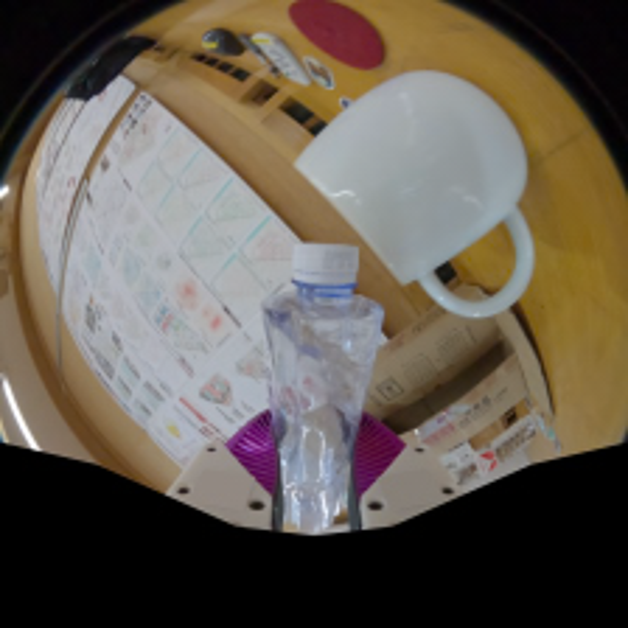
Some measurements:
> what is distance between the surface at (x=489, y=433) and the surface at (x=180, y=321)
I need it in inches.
It comes to 40.2 in.
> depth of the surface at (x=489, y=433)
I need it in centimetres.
It's about 58.7 cm away.
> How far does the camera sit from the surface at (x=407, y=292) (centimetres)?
Depth: 48.1 cm.
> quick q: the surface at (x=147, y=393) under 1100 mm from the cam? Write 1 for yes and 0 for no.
1
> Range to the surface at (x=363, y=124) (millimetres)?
The depth is 71 mm.
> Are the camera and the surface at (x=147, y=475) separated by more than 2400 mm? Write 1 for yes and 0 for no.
0
